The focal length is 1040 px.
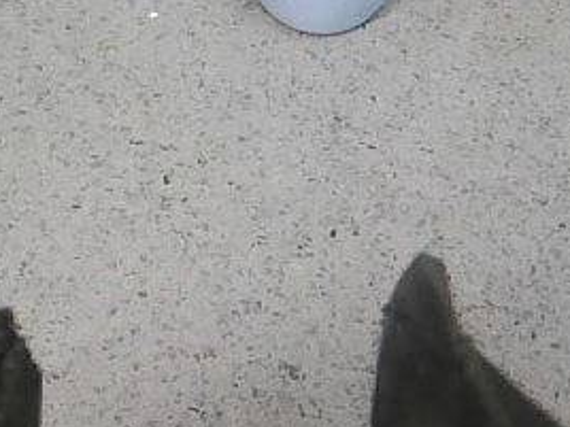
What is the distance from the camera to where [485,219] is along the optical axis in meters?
0.378

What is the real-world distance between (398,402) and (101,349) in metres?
0.232

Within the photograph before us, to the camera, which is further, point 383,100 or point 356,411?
point 383,100

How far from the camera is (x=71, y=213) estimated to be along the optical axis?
360 mm

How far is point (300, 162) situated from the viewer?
0.379 meters

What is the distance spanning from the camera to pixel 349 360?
1.140 feet

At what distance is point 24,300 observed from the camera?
13.53 inches

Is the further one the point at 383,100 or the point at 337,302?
the point at 383,100

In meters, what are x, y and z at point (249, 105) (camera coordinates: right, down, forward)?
(-0.013, -0.041, 0.388)

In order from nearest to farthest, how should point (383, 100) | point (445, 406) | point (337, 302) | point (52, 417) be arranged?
point (445, 406), point (52, 417), point (337, 302), point (383, 100)

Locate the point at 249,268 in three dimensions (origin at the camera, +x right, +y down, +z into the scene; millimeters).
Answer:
(-12, 19, 358)

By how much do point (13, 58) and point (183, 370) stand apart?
13.8cm

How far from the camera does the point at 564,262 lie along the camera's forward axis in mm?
373

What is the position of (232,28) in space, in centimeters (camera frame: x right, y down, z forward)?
(-2.0, -7.2, 40.3)

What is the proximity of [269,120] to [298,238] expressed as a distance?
4.9cm

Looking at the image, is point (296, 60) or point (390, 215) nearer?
point (390, 215)

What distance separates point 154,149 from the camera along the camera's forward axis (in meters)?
0.375

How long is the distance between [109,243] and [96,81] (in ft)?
0.220

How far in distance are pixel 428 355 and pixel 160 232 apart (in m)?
0.254

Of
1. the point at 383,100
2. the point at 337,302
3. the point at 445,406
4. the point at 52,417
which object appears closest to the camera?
the point at 445,406

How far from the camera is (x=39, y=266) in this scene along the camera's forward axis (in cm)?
35.0

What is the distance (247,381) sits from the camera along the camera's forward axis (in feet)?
1.117

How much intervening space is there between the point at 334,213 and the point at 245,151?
0.130 feet
